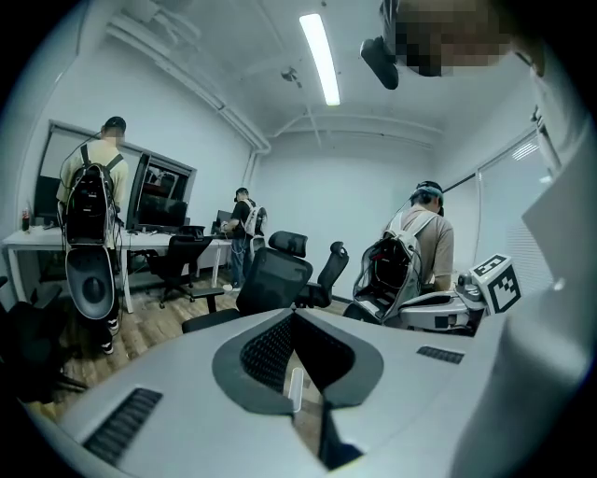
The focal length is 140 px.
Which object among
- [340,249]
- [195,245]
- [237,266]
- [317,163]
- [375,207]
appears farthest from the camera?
[317,163]

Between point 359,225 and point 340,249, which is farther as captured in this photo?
point 359,225

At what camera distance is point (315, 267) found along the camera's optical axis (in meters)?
2.711

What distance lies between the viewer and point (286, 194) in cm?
293.1

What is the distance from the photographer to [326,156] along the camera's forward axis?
8.762 ft

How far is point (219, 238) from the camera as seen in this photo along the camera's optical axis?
2.233 m

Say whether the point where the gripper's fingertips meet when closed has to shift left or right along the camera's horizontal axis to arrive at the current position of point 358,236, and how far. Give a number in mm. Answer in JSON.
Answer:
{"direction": "right", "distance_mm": 1141}

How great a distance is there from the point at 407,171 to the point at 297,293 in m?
3.021

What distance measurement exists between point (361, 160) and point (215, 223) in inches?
120.45

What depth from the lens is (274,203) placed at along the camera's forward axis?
9.904 ft

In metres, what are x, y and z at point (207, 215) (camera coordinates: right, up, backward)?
(-1.584, 0.474, -2.270)

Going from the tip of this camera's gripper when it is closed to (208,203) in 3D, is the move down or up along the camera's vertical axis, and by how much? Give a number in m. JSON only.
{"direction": "up", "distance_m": 0.741}

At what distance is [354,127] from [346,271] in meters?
2.910

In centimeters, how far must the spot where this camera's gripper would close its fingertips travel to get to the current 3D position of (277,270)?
95.6

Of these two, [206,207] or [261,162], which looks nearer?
[206,207]

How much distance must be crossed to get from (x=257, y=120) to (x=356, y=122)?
82.76 inches

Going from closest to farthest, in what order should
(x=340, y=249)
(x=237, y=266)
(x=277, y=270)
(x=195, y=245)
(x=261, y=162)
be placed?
(x=277, y=270) < (x=195, y=245) < (x=340, y=249) < (x=237, y=266) < (x=261, y=162)

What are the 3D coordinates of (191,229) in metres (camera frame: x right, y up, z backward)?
(-1.047, 0.125, -1.229)

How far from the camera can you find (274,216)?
9.873 feet

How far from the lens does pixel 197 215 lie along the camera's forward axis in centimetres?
208.0

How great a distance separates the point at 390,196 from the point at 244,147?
3133 millimetres

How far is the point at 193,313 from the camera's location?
4.341 ft

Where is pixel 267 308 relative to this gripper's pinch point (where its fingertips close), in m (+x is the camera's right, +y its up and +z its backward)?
(-0.209, -0.420, -0.820)

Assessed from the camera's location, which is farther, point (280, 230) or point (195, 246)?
point (280, 230)

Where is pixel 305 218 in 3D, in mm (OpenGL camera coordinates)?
(193, 453, -2791)

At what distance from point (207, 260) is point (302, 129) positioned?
3421mm

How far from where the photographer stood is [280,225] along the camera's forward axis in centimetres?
296.7
